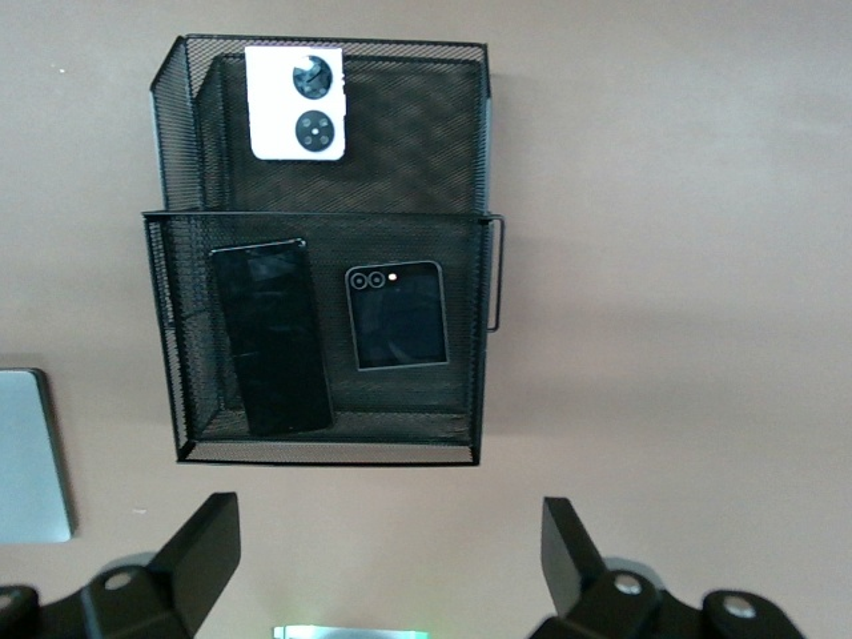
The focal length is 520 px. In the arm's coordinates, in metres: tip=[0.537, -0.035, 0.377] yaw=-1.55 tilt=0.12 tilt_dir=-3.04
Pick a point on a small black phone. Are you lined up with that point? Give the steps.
Small black phone: at (396, 316)
Spot straight below the gripper: (408, 328)
Error right in the image ≈ -0.010 m
Error up in the image ≈ 0.010 m
Image right, in the arm's axes = (cos(yaw), sin(yaw)) = (cos(-1.55), sin(-1.55)) = (0.021, -1.000)
Image up, in the arm's axes = (-sin(yaw), cos(yaw)) = (1.000, 0.021)
Move = error right × image right + error up × image up = -0.010 × (0.021, -1.000) + 0.010 × (1.000, 0.021) = (0.010, 0.010) m
Goal = tip + move = (0.537, -0.035) + (0.010, 0.010) = (0.547, -0.025) m
Length of the move = √(0.010² + 0.010²) = 0.014 m
Lined up (within 0.02 m)? 0.014 < 0.02, so yes
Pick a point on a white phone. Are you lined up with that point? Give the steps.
White phone: at (296, 103)
Spot straight below the gripper: (408, 328)
Error right in the image ≈ -0.086 m
Error up in the image ≈ 0.172 m
Image right, in the arm's axes = (cos(yaw), sin(yaw)) = (cos(-1.55), sin(-1.55)) = (0.021, -1.000)
Image up, in the arm's axes = (-sin(yaw), cos(yaw)) = (1.000, 0.021)
Move = error right × image right + error up × image up = -0.086 × (0.021, -1.000) + 0.172 × (1.000, 0.021) = (0.170, 0.090) m
Goal = tip + move = (0.537, -0.035) + (0.170, 0.090) = (0.707, 0.055) m
Length of the move = √(0.170² + 0.090²) = 0.192 m
Lined up (within 0.02 m)? 0.192 ≥ 0.02, so no
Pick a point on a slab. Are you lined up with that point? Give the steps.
Slab: at (273, 336)
Spot straight below the gripper: (408, 328)
Error right in the image ≈ -0.105 m
Error up in the image ≈ -0.005 m
Image right, in the arm's axes = (cos(yaw), sin(yaw)) = (cos(-1.55), sin(-1.55)) = (0.021, -1.000)
Image up, in the arm's axes = (-sin(yaw), cos(yaw)) = (1.000, 0.021)
Move = error right × image right + error up × image up = -0.105 × (0.021, -1.000) + (-0.005) × (1.000, 0.021) = (-0.007, 0.105) m
Goal = tip + move = (0.537, -0.035) + (-0.007, 0.105) = (0.530, 0.070) m
Length of the move = √((-0.007)² + 0.105²) = 0.105 m
Lined up (within 0.02 m)? 0.105 ≥ 0.02, so no
